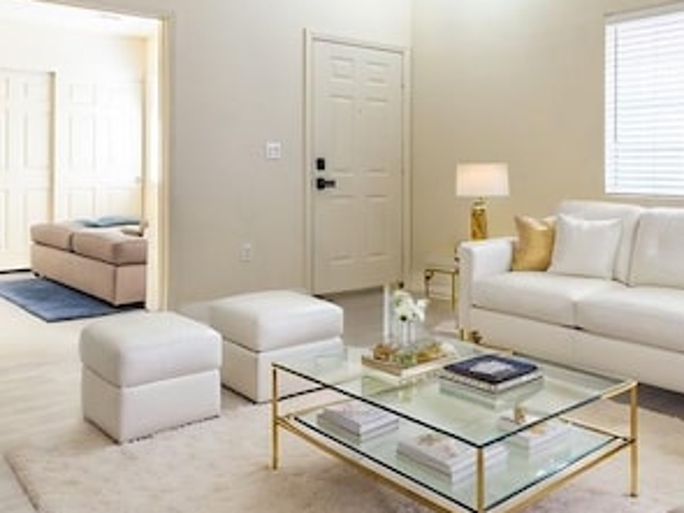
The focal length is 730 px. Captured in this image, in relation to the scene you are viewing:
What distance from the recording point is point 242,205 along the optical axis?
5356mm

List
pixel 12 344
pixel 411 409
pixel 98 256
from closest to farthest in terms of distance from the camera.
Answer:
pixel 411 409
pixel 12 344
pixel 98 256

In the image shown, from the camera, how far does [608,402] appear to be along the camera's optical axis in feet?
11.0

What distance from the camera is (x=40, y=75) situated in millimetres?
7876

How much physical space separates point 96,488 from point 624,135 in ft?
12.3

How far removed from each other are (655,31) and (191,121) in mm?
3184

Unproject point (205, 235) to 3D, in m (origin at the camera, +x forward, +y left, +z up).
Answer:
(5.23, 0.93, 0.17)

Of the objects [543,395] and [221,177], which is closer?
[543,395]

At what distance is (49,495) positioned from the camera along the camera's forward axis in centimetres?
268

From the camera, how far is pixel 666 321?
3176 millimetres

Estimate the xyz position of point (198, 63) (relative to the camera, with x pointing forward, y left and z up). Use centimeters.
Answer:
(504, 97, 133)

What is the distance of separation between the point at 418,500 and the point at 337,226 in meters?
3.90

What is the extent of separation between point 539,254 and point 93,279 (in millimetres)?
3619

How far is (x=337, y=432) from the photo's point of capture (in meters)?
2.53

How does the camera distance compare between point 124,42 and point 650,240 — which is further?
point 124,42

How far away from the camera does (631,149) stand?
469 cm

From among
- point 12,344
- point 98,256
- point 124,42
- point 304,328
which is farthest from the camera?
point 124,42

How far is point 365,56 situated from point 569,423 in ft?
13.4

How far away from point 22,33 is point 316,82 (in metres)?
3.82

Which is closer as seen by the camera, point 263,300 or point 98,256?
point 263,300

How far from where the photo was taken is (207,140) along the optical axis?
514 cm

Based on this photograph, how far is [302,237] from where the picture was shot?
5698 millimetres

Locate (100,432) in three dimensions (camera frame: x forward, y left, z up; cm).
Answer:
(323, 96, -70)
